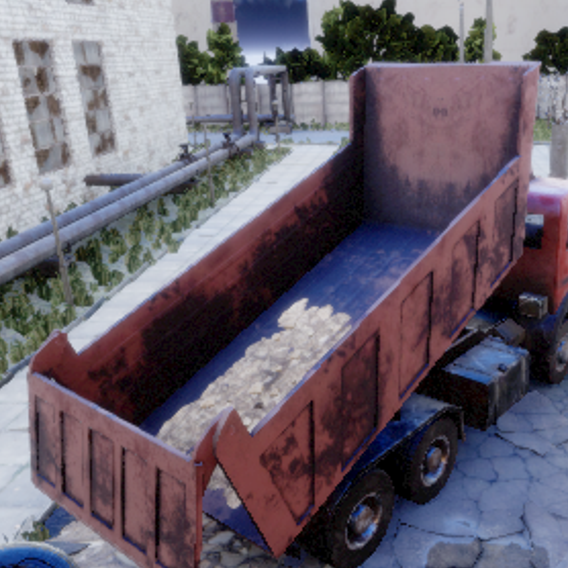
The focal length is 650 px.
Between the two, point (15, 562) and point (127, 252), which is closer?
point (15, 562)

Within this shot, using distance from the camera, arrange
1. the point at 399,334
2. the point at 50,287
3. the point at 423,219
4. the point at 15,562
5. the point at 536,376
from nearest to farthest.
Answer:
1. the point at 399,334
2. the point at 15,562
3. the point at 423,219
4. the point at 536,376
5. the point at 50,287

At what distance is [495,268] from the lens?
880cm

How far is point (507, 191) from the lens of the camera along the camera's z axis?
863 cm

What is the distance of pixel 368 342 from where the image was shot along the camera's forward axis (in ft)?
23.0

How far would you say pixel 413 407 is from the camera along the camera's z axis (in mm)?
8781

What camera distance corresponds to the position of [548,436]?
33.9ft

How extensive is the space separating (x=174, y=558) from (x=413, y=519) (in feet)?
12.8

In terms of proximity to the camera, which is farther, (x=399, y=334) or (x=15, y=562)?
(x=15, y=562)

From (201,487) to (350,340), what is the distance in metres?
2.07

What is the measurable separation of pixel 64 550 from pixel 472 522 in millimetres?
5393

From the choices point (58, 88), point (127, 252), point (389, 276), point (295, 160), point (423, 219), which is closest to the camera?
point (389, 276)

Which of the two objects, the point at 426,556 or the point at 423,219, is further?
the point at 423,219

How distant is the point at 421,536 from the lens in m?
8.43

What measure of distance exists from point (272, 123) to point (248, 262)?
50.4 metres

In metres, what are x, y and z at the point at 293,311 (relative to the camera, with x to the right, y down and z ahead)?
(0.19, 0.42, 9.76)

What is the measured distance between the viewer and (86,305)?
18.1m

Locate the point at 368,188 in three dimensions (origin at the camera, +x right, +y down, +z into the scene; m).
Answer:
(1.50, -1.61, 11.08)

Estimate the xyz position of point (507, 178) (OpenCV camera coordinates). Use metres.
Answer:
(3.04, -1.42, 8.50)

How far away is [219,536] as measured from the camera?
350 inches

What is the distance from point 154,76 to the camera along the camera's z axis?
3903 centimetres

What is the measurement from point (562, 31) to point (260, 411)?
60.2 meters

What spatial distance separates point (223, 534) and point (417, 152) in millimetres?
6318
